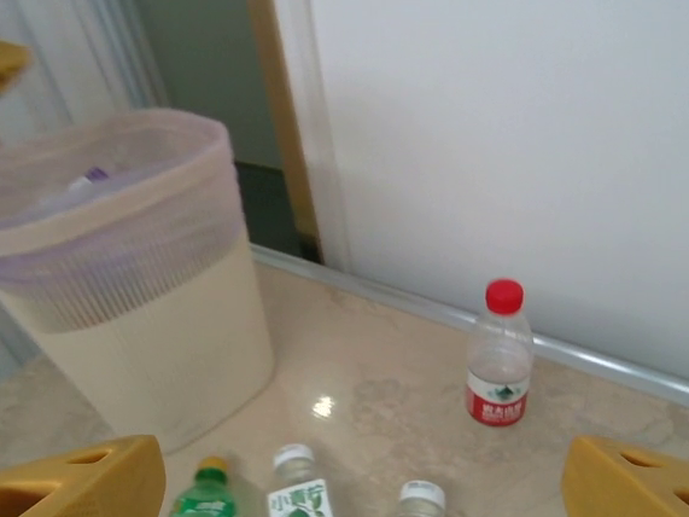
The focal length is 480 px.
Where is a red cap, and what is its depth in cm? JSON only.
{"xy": [504, 292], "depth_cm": 40.6}
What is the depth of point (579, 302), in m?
0.617
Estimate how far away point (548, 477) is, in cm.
45.3
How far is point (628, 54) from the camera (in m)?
0.442
